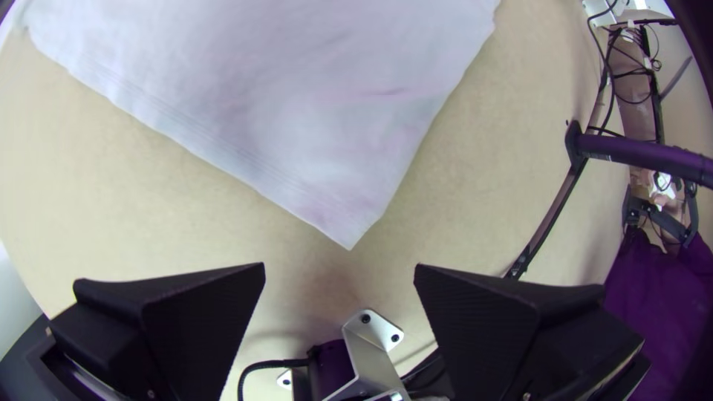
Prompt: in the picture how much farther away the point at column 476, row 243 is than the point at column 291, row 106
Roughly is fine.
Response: About 2in.

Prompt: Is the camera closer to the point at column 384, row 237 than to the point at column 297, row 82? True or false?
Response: False.

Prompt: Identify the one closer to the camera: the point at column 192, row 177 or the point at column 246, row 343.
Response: The point at column 192, row 177.

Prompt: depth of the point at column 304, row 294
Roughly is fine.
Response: About 7in.

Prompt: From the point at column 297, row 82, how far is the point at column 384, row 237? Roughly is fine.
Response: About 5in.

